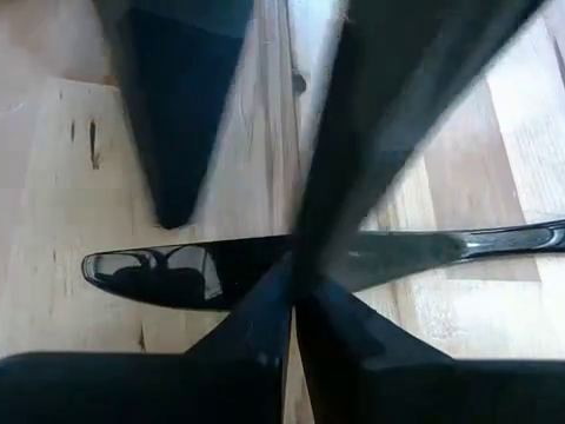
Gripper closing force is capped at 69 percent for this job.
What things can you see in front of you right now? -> A knife, a wooden surface, gripper fingers
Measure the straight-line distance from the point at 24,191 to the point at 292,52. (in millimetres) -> 111 mm
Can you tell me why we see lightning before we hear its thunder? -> Light travels much faster than sound, so the flash reaches us first.
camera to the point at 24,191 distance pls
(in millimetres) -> 110 mm
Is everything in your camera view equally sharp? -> No, the parts closest to the camera are blurred while the surface below is clearer.
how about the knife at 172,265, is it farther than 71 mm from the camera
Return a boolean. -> True
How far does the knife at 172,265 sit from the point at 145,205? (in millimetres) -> 22 mm
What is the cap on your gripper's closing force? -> My gripper's closing force is capped at 69 percent.
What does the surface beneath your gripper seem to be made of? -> Light wood planks
